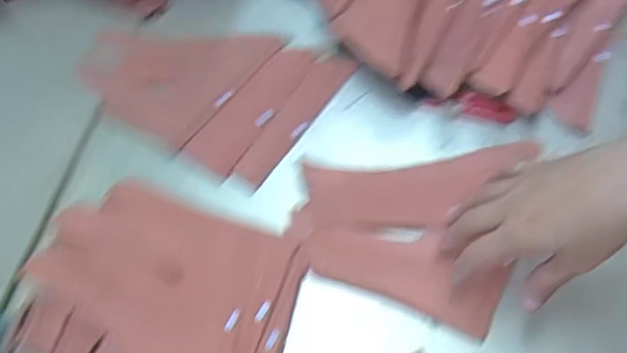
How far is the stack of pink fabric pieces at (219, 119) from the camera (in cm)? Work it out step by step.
Opposite edges: (90, 56), (310, 127)
Actual span ≈ 22.5 cm
Span in the image = √((310 − 90)² + (127 − 56)²) = 231 px
Focal length ≈ 580 px
Depth = focal length × actual span / span in the image = 580 × 22.5 / 231 = 56.5 cm
